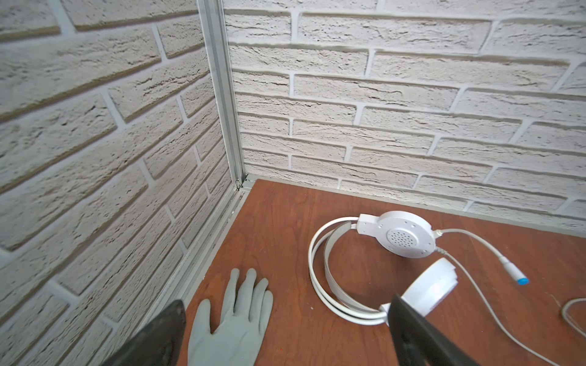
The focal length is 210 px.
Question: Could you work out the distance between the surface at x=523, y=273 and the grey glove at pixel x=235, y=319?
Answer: 53.5 cm.

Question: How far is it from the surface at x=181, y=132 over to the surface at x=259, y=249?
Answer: 25.4 cm.

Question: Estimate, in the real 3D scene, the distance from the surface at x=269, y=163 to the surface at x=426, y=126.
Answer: 39.6 cm.

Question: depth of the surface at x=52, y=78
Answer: 18.3 cm.

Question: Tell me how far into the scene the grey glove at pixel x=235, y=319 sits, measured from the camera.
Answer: 30.8 cm.

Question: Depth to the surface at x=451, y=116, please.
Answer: 41.5 cm.

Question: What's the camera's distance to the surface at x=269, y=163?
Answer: 60.9 cm.

